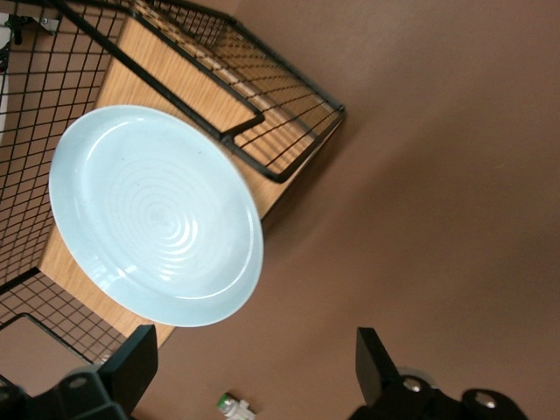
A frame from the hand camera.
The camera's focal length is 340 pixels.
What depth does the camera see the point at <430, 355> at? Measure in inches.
The z-distance from the camera to the point at <430, 355> is 17.8 inches.
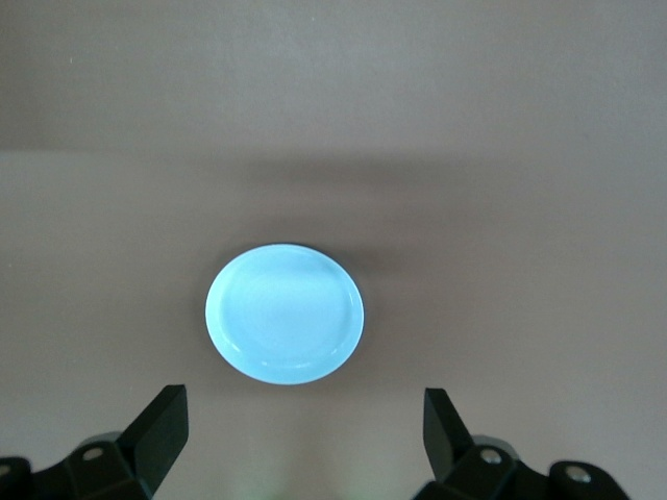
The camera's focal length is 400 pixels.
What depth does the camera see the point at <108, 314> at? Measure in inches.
The z-distance from the camera to the point at <108, 314> is 19.2 inches.
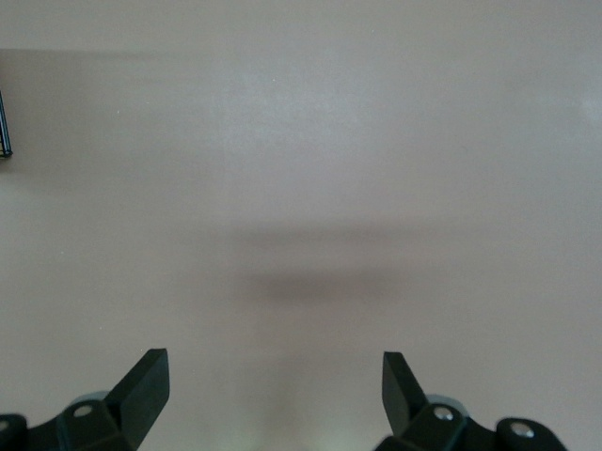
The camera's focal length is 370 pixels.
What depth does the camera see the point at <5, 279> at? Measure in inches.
The z-distance from the camera to the point at <5, 279> is 23.4 inches.
